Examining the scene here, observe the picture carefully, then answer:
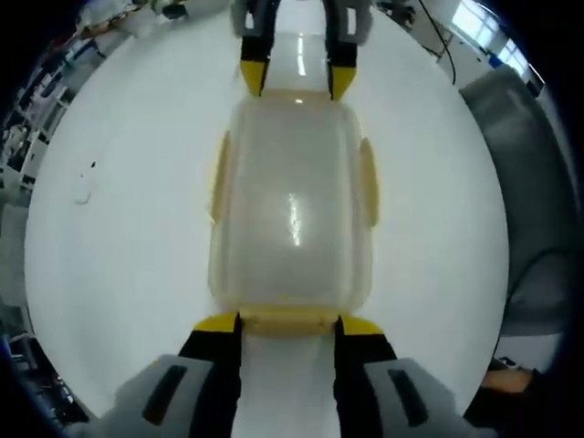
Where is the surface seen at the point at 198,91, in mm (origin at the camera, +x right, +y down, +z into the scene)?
(-105, -156, 164)

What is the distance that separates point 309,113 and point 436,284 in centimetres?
19.1

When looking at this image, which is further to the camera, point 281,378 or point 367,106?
point 367,106

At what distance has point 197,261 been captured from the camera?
132mm

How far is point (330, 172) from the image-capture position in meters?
0.142

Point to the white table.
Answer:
(119,274)

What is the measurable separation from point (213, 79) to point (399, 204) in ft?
0.793

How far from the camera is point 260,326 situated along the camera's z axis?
103 mm

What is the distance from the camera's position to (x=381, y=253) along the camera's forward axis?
134 mm

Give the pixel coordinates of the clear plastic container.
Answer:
[292, 210]

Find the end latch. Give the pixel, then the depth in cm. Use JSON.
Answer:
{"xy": [288, 318], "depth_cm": 10.4}

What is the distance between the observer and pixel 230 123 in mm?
150

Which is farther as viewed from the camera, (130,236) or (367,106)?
(367,106)

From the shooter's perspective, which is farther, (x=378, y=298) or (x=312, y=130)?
(x=312, y=130)

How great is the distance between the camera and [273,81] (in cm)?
16.5

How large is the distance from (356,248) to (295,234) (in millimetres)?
45

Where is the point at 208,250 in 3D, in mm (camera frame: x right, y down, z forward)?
(-60, 18, 133)

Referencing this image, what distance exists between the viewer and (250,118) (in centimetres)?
14.8

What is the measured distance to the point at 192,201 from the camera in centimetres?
14.0

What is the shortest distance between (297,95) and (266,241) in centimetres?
14.2
